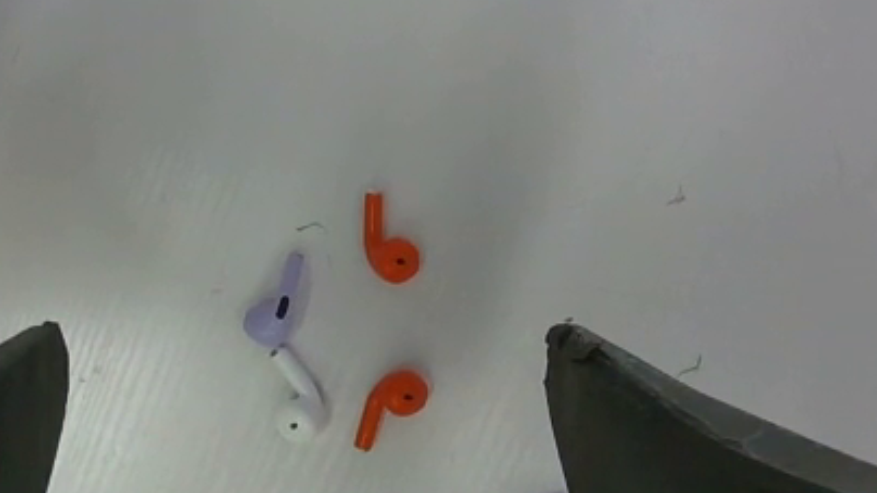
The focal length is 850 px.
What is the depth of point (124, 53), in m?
0.299
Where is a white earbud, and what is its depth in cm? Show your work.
Location: (302, 418)
Edge pixels: (295, 355), (305, 441)
Apparent size = sqrt((305 - 295)**2 + (441 - 355)**2) = 87 px
True size ~ 3.0 cm
Depth = focal length * true size / apparent size = 850 * 3.0 / 87 = 29.3 cm
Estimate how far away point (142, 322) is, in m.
0.298
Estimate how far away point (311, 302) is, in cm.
29.4
